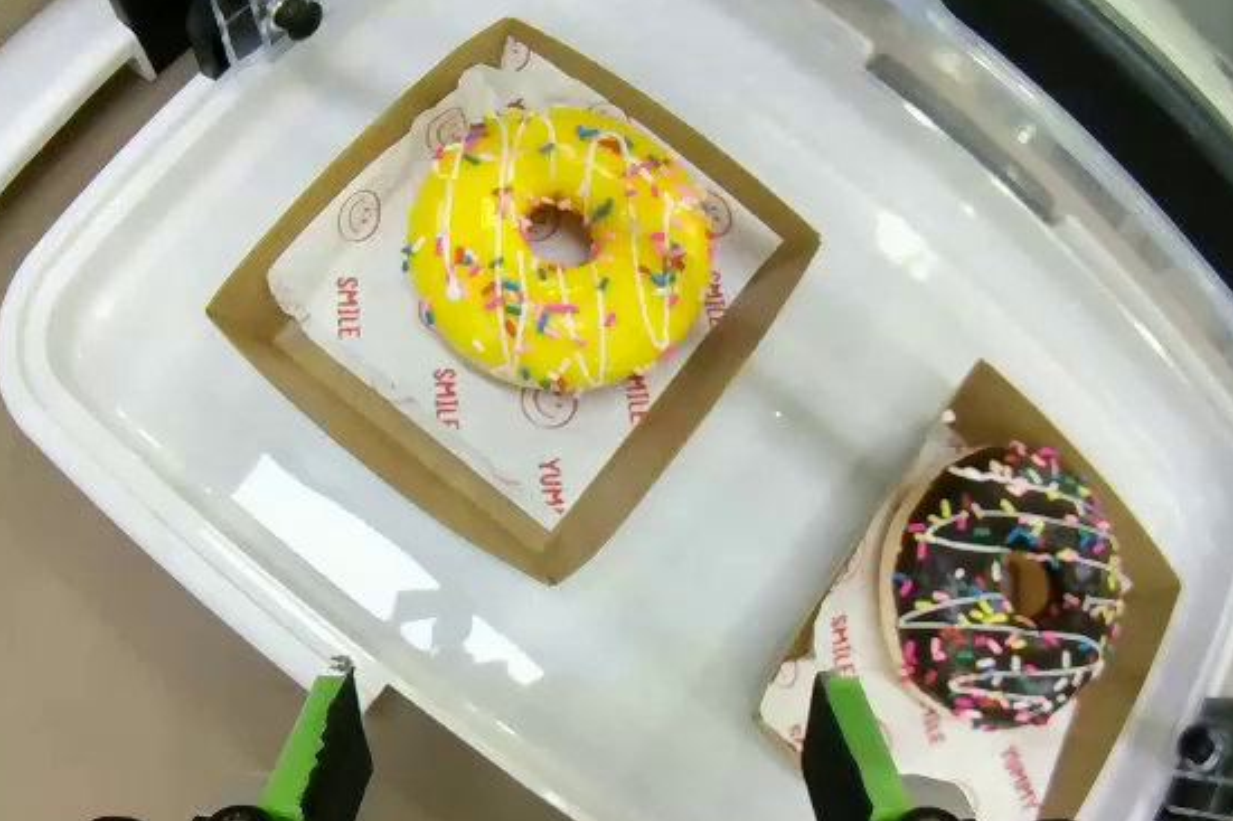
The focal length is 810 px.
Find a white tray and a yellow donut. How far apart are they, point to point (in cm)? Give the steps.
White tray: at (612, 683), depth ≈ 24.5 cm
Yellow donut: at (547, 325), depth ≈ 22.6 cm
Difference in the image plane ≈ 10.9 cm
Depth difference = 24.5 − 22.6 = 1.9 cm
Straight-line distance = √(difference in the image plane² + depth difference²) = √(10.9² + 1.9²) = 11.1 cm
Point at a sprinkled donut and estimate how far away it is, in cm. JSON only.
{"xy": [1003, 538], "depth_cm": 22.8}
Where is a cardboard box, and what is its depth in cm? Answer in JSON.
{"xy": [343, 403], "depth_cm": 24.4}
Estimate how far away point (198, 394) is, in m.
0.245
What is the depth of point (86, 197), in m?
0.227
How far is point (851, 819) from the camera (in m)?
0.103
